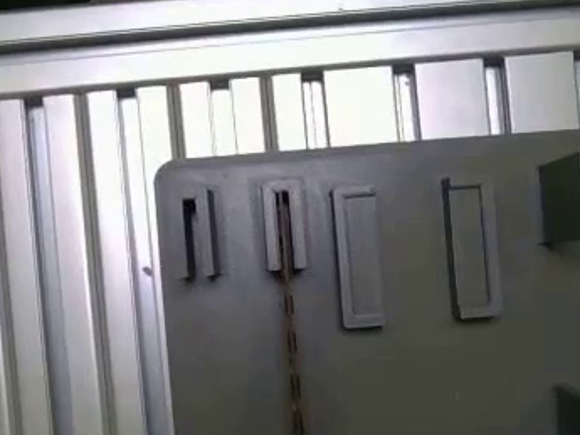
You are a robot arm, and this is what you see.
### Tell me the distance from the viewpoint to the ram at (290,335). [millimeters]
The ram at (290,335) has a depth from the camera of 271 millimeters.

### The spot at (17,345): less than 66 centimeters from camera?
Yes.

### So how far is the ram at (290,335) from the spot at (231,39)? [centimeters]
A string stretched from the ram at (290,335) to the spot at (231,39) would measure 12.9 centimeters.

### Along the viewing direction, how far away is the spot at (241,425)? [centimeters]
The estimated depth of the spot at (241,425) from the camera is 27.0 centimeters.

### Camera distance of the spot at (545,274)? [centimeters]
The camera is separated from the spot at (545,274) by 28.0 centimeters.

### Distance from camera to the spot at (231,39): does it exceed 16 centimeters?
Yes.

